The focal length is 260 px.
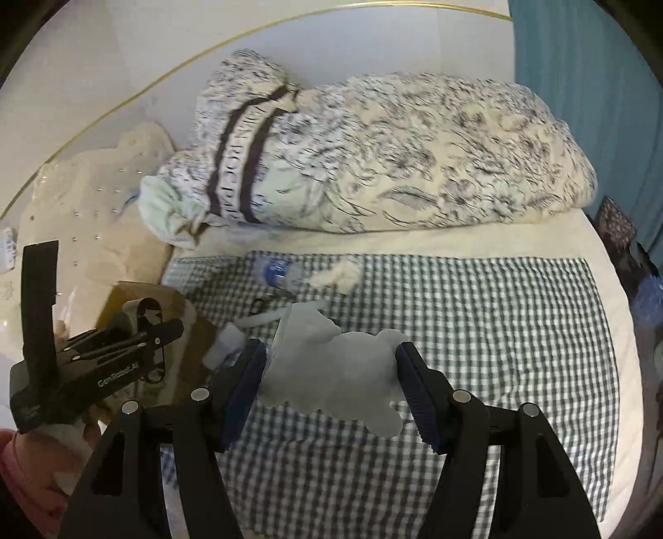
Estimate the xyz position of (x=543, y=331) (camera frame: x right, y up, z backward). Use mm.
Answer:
(375, -93, -329)

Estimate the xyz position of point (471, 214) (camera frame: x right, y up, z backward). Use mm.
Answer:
(296, 135, -472)

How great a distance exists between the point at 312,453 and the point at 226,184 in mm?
559

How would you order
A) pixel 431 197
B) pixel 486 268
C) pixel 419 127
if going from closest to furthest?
pixel 486 268
pixel 431 197
pixel 419 127

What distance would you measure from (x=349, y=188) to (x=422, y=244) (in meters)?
0.193

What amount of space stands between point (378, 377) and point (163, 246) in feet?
2.531

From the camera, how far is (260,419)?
1.172 feet

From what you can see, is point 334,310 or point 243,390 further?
point 334,310

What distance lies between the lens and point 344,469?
0.945 feet

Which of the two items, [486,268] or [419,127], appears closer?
[486,268]

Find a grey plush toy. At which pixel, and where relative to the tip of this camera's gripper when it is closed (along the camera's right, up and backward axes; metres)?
(335, 381), offset (0.001, -0.005, 0.031)

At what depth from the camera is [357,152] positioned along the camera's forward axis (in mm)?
487

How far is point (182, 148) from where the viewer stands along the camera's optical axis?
4.339 feet

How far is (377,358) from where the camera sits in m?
0.104

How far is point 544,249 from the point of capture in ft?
1.384

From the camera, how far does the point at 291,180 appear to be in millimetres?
500

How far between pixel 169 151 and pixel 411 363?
182.0cm

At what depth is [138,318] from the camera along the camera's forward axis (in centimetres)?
17.7
